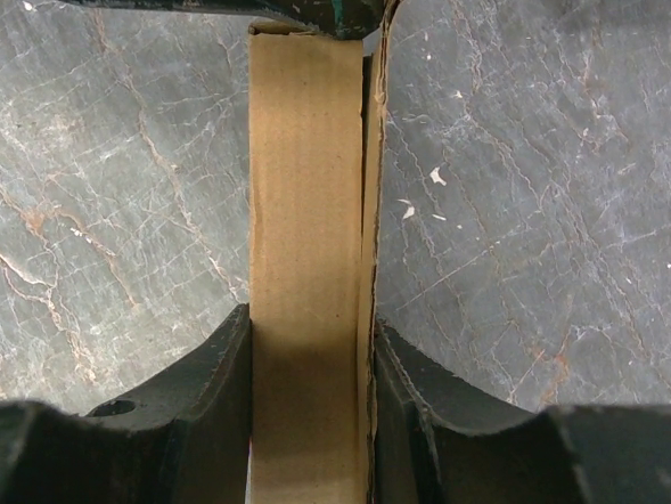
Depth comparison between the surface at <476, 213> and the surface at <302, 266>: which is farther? The surface at <476, 213>.
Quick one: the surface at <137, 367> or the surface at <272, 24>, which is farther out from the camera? The surface at <137, 367>.
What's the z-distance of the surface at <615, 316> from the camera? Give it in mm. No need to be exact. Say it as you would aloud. Three hundred millimetres.
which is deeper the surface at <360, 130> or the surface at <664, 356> The surface at <664, 356>.
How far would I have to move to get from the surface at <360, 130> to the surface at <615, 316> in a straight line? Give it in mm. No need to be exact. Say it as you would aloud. Two hundred forty-six millimetres.
